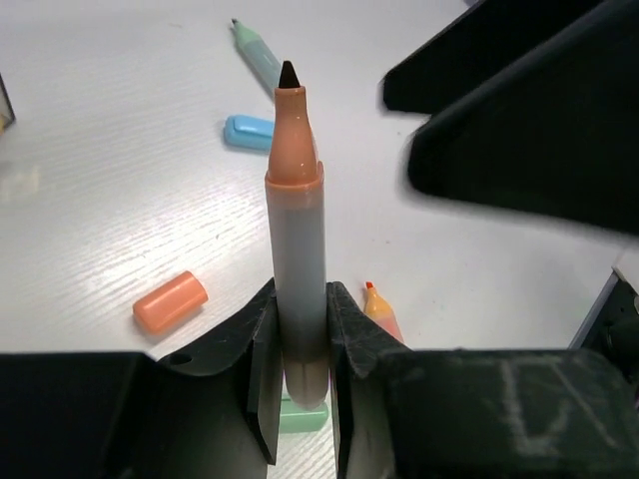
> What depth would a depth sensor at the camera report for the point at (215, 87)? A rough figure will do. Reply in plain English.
33 centimeters from the camera.
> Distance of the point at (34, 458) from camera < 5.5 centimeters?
yep
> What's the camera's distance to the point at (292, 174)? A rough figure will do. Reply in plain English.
The camera is 9 centimeters from the point at (292, 174).
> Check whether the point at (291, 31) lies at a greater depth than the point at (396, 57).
nope
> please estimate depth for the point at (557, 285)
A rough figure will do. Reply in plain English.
43 centimeters from the camera.
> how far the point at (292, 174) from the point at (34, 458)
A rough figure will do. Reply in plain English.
It comes to 7 centimeters.
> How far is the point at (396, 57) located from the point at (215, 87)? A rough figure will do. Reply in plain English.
Close to 24 centimeters.
